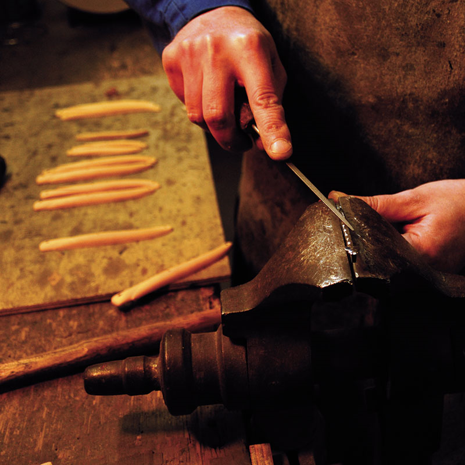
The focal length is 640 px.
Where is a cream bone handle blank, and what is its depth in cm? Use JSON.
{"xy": [103, 238], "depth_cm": 57.9}
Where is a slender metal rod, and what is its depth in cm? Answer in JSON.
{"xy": [313, 188], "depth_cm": 41.7}
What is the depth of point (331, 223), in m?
0.365
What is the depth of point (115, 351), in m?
0.460
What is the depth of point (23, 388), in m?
0.458
